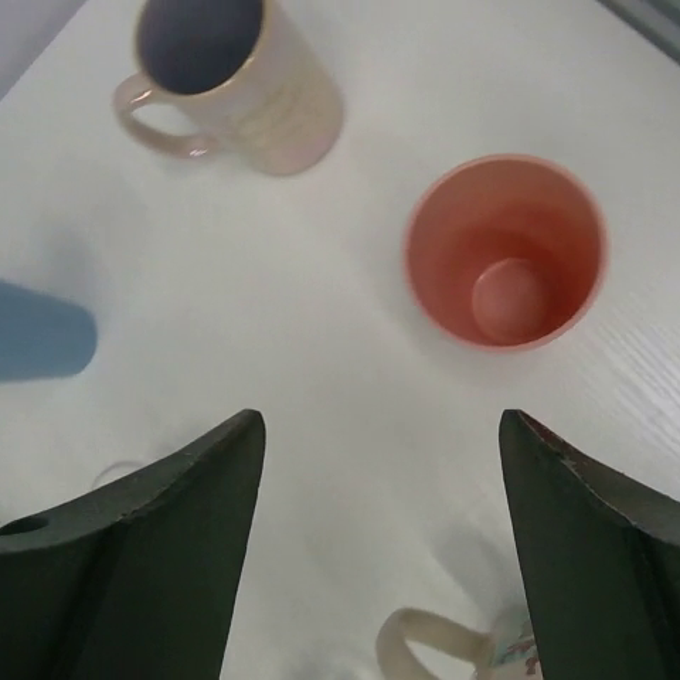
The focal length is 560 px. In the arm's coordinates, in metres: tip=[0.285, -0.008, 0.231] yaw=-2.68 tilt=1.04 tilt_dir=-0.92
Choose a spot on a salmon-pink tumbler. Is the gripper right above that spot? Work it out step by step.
Salmon-pink tumbler: at (505, 240)
Spot straight below the gripper: (484, 422)
Error right in the image ≈ 0.019 m
Error up in the image ≈ 0.109 m
Image right, in the arm's axes = (cos(yaw), sin(yaw)) = (cos(-2.68), sin(-2.68)) = (-0.895, -0.445)
Image up, in the arm's axes = (-sin(yaw), cos(yaw)) = (0.445, -0.895)
Move = error right · image right + error up · image up = 0.019 · (-0.895, -0.445) + 0.109 · (0.445, -0.895) = (0.032, -0.106) m
Target = tip + move = (0.285, -0.008) + (0.032, -0.106) = (0.317, -0.114) m
Distance to move = √(0.032² + (-0.106)²) = 0.111 m
Lined up (within 0.02 m)? 0.111 ≥ 0.02, so no
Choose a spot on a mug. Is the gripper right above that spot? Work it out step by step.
Mug: at (267, 99)
Spot straight below the gripper: (484, 422)
Error right in the image ≈ -0.112 m
Error up in the image ≈ 0.185 m
Image right, in the arm's axes = (cos(yaw), sin(yaw)) = (cos(-2.68), sin(-2.68)) = (-0.895, -0.445)
Image up, in the arm's axes = (-sin(yaw), cos(yaw)) = (0.445, -0.895)
Move = error right · image right + error up · image up = -0.112 · (-0.895, -0.445) + 0.185 · (0.445, -0.895) = (0.183, -0.116) m
Target = tip + move = (0.285, -0.008) + (0.183, -0.116) = (0.468, -0.124) m
Distance to move = √(0.183² + (-0.116)²) = 0.217 m
Lined up (within 0.02 m)? 0.217 ≥ 0.02, so no
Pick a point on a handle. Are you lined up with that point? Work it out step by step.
Handle: at (136, 91)
Spot straight below the gripper: (484, 422)
Error right in the image ≈ -0.193 m
Error up in the image ≈ 0.196 m
Image right, in the arm's axes = (cos(yaw), sin(yaw)) = (cos(-2.68), sin(-2.68)) = (-0.895, -0.445)
Image up, in the arm's axes = (-sin(yaw), cos(yaw)) = (0.445, -0.895)
Move = error right · image right + error up · image up = -0.193 · (-0.895, -0.445) + 0.196 · (0.445, -0.895) = (0.260, -0.090) m
Target = tip + move = (0.285, -0.008) + (0.260, -0.090) = (0.545, -0.098) m
Distance to move = √(0.260² + (-0.090)²) = 0.275 m
Lined up (within 0.02 m)? 0.275 ≥ 0.02, so no
